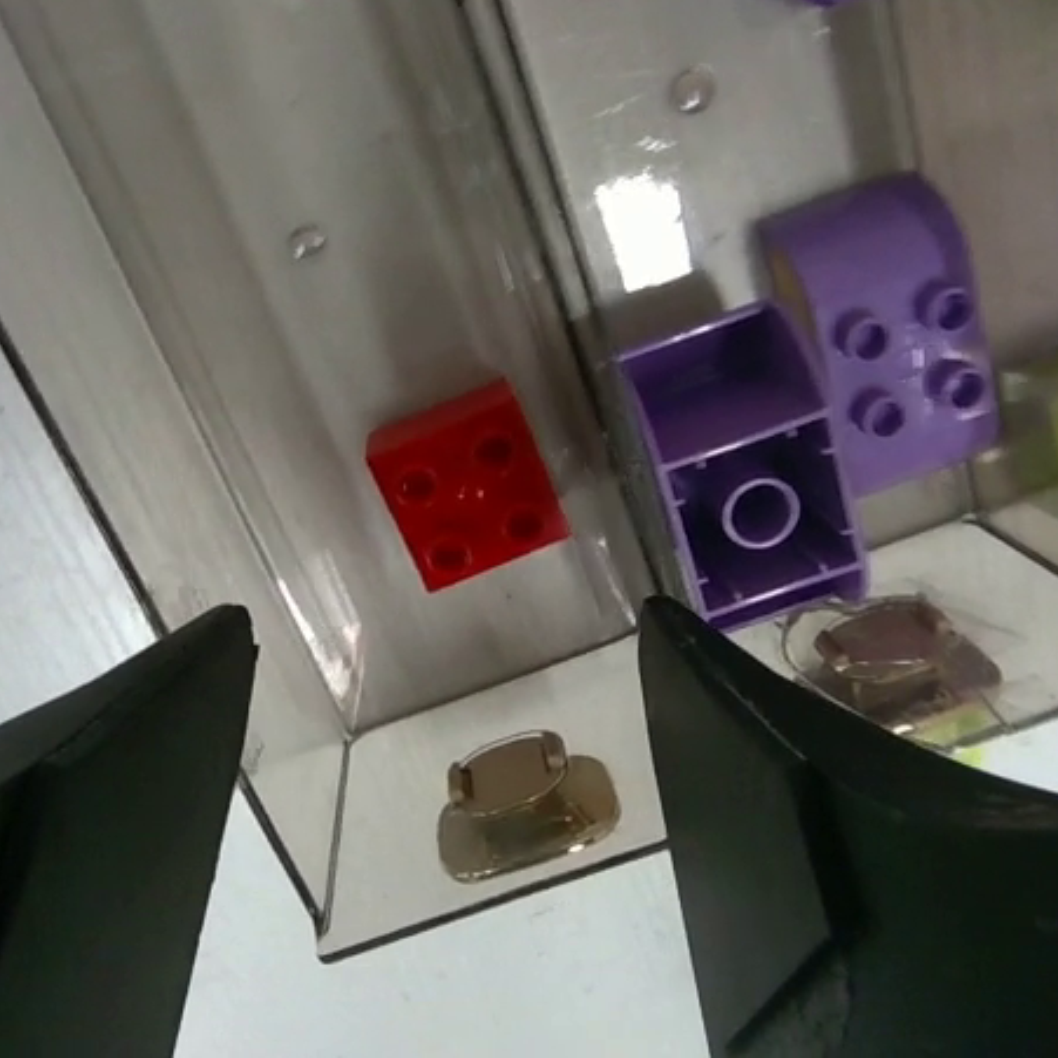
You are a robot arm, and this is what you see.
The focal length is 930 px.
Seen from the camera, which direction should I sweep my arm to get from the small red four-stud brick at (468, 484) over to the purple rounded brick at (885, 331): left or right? right
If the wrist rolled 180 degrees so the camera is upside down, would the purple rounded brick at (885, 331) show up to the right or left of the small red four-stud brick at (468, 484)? left
